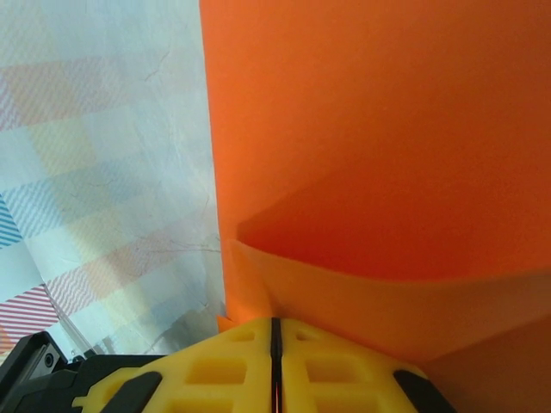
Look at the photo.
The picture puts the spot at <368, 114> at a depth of 2.0in.
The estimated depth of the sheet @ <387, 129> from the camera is 2.0in.
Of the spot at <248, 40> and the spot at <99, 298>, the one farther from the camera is the spot at <99, 298>.
